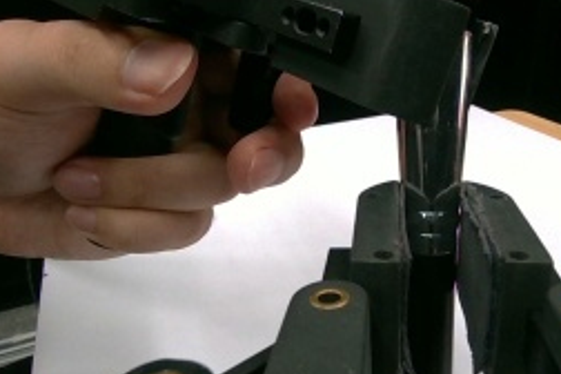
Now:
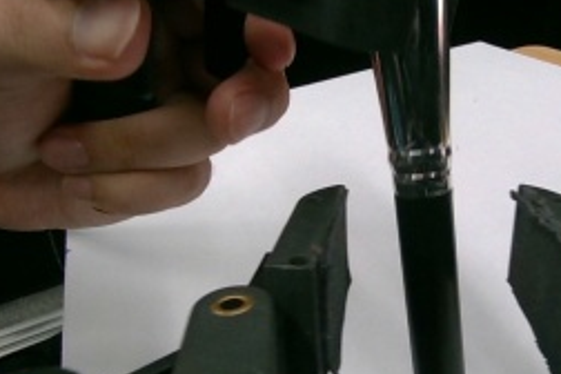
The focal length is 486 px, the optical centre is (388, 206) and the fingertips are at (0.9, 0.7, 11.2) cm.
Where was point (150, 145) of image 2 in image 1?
[163, 186]
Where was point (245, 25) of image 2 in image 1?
[275, 88]
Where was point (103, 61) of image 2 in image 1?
[147, 95]
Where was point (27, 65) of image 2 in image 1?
[71, 92]
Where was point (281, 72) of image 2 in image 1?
[300, 134]
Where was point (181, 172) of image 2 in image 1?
[185, 216]
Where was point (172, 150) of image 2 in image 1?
[184, 193]
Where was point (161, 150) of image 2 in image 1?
[173, 192]
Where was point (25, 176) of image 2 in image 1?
[31, 202]
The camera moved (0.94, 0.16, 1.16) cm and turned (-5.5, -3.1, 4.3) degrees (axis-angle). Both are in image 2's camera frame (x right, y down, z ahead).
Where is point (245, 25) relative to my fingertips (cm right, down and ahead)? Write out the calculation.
Match in image 1: (275, 88)
Lens distortion: small
Without the rotation = (275, 88) rotated by (5.5, 3.1, -4.3) degrees = (289, 47)
Disparity in x = 289 - 245 = 44 px
Pixels from centre = 289 - 388 = -99 px
Depth = (focal length * move right - pixels from centre * move ahead) / disparity = (486 * 0.94 - (-99) * 1.16) / 44 = (456.84 - (-114.84)) / 44 = 571.68 / 44 = 13.0 cm
Right of the camera = (x - centre x) * depth / focal length = (245 - 388) * 13.0 / 486 = -3.8 cm
Down from the camera = (y - centre y) * depth / focal length = (25 - 206) * 13.0 / 486 = -4.8 cm
From the fingertips = (right, down, depth) - fingertips = (-3.8, -4.8, 13.0) - (0.9, 0.7, 11.2) = (-4.7, -5.5, 1.8) cm
Between the fingers? no
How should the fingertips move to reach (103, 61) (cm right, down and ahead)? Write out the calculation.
Match in image 1: (147, 95)
Lens distortion: small
Without the rotation = (147, 95) rotated by (5.5, 3.1, -4.3) degrees = (164, 66)
Disparity in x = 164 - 103 = 61 px
Pixels from centre = 164 - 388 = -224 px
Depth = (focal length * move right - pixels from centre * move ahead) / disparity = (486 * 0.94 - (-224) * 1.16) / 61 = (456.84 - (-259.84)) / 61 = 716.68 / 61 = 11.7 cm
Right of the camera = (x - centre x) * depth / focal length = (103 - 388) * 11.7 / 486 = -6.9 cm
Down from the camera = (y - centre y) * depth / focal length = (61 - 206) * 11.7 / 486 = -3.5 cm
From the fingertips = (right, down, depth) - fingertips = (-6.9, -3.5, 11.7) - (0.9, 0.7, 11.2) = (-7.8, -4.2, 0.5) cm
Between the fingers? no
